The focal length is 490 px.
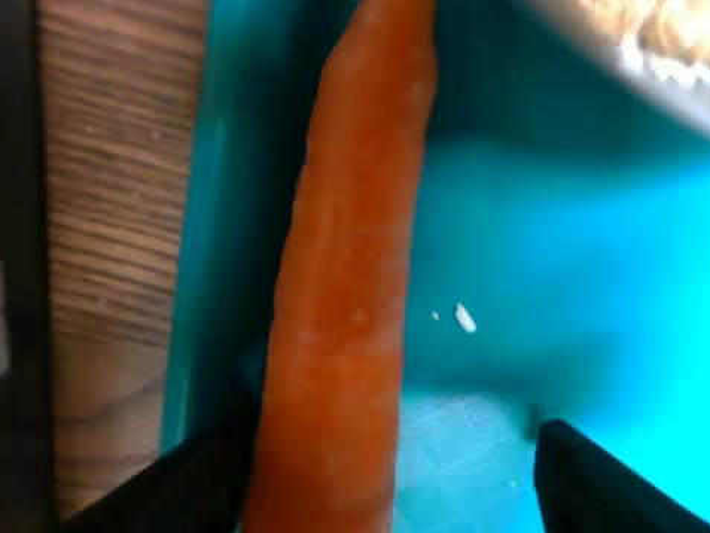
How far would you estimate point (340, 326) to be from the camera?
73 mm

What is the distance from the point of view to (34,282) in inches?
3.83

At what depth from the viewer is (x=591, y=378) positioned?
96 millimetres

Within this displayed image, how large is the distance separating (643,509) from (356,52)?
0.236 feet

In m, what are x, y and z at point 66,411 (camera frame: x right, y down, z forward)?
(-0.065, 0.033, 0.113)

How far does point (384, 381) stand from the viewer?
7.6 centimetres

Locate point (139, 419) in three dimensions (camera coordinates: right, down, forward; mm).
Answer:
(-48, 34, 112)

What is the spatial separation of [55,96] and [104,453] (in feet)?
0.256

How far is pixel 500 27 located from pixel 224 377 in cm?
7.9

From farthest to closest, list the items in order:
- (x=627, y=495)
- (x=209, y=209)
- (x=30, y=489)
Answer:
(x=30, y=489), (x=209, y=209), (x=627, y=495)

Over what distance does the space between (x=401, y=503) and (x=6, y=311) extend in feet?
0.289

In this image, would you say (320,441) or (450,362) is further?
(450,362)

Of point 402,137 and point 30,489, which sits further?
point 30,489

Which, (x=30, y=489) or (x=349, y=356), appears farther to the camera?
(x=30, y=489)

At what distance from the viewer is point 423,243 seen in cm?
9.1

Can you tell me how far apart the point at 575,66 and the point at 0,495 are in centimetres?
13.3

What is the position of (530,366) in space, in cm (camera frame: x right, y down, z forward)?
(3.6, 2.1, 9.6)

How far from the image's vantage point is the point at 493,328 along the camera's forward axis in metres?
0.095

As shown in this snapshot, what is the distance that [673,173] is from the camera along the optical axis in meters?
0.082

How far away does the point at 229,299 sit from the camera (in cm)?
8.9

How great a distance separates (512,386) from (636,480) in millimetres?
34

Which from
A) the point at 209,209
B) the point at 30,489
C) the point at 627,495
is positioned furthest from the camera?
the point at 30,489

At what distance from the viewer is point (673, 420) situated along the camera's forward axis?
96mm
